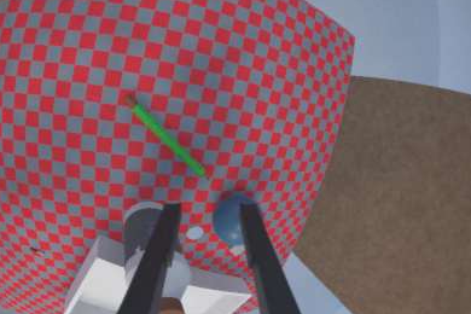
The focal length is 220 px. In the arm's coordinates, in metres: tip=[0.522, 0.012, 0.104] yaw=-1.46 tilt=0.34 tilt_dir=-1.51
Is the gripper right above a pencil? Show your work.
Pencil: pixel (164, 135)
Going straight down, the gripper lands at: (166, 135)
Offset right in the image ≈ -0.002 m
Offset up in the image ≈ 0.000 m
Image right, in the arm's axes = (cos(yaw), sin(yaw)) = (cos(-1.46), sin(-1.46)) = (0.111, -0.994)
Image up, in the arm's axes = (-sin(yaw), cos(yaw)) = (0.994, 0.111)
Move = offset right × image right + offset up × image up = -0.002 × (0.111, -0.994) + 0.000 × (0.994, 0.111) = (0.000, 0.002) m
Target = tip + move = (0.522, 0.012) + (0.000, 0.002) = (0.522, 0.014) m
Distance to move = √(0.000² + 0.002²) = 0.002 m
Lined up (within 0.02 m)? 0.002 < 0.02, so yes
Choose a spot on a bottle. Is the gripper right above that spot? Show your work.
Bottle: pixel (135, 245)
Going straight down, the gripper lands at: (166, 135)
Offset right in the image ≈ -0.047 m
Offset up in the image ≈ -0.087 m
Image right, in the arm's axes = (cos(yaw), sin(yaw)) = (cos(-1.46), sin(-1.46)) = (0.111, -0.994)
Image up, in the arm's axes = (-sin(yaw), cos(yaw)) = (0.994, 0.111)
Move = offset right × image right + offset up × image up = -0.047 × (0.111, -0.994) + (-0.087) × (0.994, 0.111) = (-0.092, 0.037) m
Target = tip + move = (0.522, 0.012) + (-0.092, 0.037) = (0.430, 0.049) m
Distance to move = √((-0.092)² + 0.037²) = 0.099 m
Lined up (within 0.02 m)? 0.099 ≥ 0.02, so no
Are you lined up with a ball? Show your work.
Ball: pixel (230, 219)
Going straight down, the gripper lands at: (166, 135)
Offset right in the image ≈ 0.059 m
Offset up in the image ≈ -0.092 m
Image right, in the arm's axes = (cos(yaw), sin(yaw)) = (cos(-1.46), sin(-1.46)) = (0.111, -0.994)
Image up, in the arm's axes = (-sin(yaw), cos(yaw)) = (0.994, 0.111)
Move = offset right × image right + offset up × image up = 0.059 × (0.111, -0.994) + (-0.092) × (0.994, 0.111) = (-0.085, -0.069) m
Target = tip + move = (0.522, 0.012) + (-0.085, -0.069) = (0.437, -0.057) m
Distance to move = √((-0.085)² + (-0.069)²) = 0.109 m
Lined up (within 0.02 m)? 0.109 ≥ 0.02, so no
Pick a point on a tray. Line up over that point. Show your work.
Tray: pixel (112, 290)
Going straight down, the gripper lands at: (166, 135)
Offset right in the image ≈ -0.115 m
Offset up in the image ≈ -0.251 m
Image right, in the arm's axes = (cos(yaw), sin(yaw)) = (cos(-1.46), sin(-1.46)) = (0.111, -0.994)
Image up, in the arm's axes = (-sin(yaw), cos(yaw)) = (0.994, 0.111)
Move = offset right × image right + offset up × image up = -0.115 × (0.111, -0.994) + (-0.251) × (0.994, 0.111) = (-0.262, 0.086) m
Target = tip + move = (0.522, 0.012) + (-0.262, 0.086) = (0.260, 0.098) m
Distance to move = √((-0.262)² + 0.086²) = 0.276 m
Lined up before moving (within 0.02 m)? 0.276 ≥ 0.02, so no
